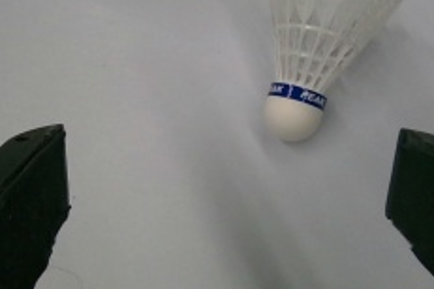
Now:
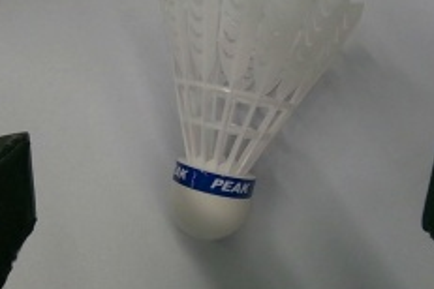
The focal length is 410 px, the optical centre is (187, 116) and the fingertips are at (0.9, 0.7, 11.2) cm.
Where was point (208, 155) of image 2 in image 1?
[299, 76]
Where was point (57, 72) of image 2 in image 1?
[170, 32]
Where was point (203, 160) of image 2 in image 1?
[295, 80]
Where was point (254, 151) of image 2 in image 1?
[330, 76]
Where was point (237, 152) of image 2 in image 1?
[319, 75]
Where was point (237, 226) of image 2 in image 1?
[313, 131]
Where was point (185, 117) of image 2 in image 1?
[283, 51]
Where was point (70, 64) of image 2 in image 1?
[181, 28]
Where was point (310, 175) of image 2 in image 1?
[362, 109]
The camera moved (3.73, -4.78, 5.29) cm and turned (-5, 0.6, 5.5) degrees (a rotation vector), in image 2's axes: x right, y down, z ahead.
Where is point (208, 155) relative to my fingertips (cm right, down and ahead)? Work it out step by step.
Match in image 1: (299, 76)
Lens distortion: small
Without the rotation = (299, 76) rotated by (5, -0.6, -5.5) degrees = (290, 29)
Disparity in y = 29 − 155 = -126 px
Pixels from centre = 29 − 116 = -87 px
Depth = (focal length × move down − pixels from centre × move ahead) / disparity = (410 × (-4.78) − (-87) × 5.29) / (-126) = (-1959.8 − (-460.23)) / (-126) = -1499.57 / (-126) = 11.9 cm
Right of the camera = (x − centre x) × depth / focal length = (208 − 187) × 11.9 / 410 = 0.6 cm
Down from the camera = (y − centre y) × depth / focal length = (155 − 116) × 11.9 / 410 = 1.1 cm
From the fingertips = (right, down, depth) − fingertips = (0.6, 1.1, 11.9) − (0.9, 0.7, 11.2) = (-0.3, 0.4, 0.7) cm
Is that point where the fingertips would close? yes
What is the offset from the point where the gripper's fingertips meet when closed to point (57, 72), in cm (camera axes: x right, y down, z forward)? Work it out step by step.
Match in image 1: (170, 32)
Lens distortion: small
Without the rotation = (170, 32) rotated by (5, -0.6, -5.5) degrees = (155, -4)
Disparity in x = 155 − 57 = 98 px
Pixels from centre = 155 − 187 = -32 px
Depth = (focal length × move right − pixels from centre × move ahead) / disparity = (410 × 3.73 − (-32) × 5.29) / 98 = (1529.3 − (-169.28)) / 98 = 1698.58 / 98 = 17.3 cm
Right of the camera = (x − centre x) × depth / focal length = (57 − 187) × 17.3 / 410 = -5.5 cm
Down from the camera = (y − centre y) × depth / focal length = (72 − 116) × 17.3 / 410 = -1.9 cm
From the fingertips = (right, down, depth) − fingertips = (-5.5, -1.9, 17.3) − (0.9, 0.7, 11.2) = (-6.4, -2.6, 6.1) cm
Is that point where the fingertips would close? no
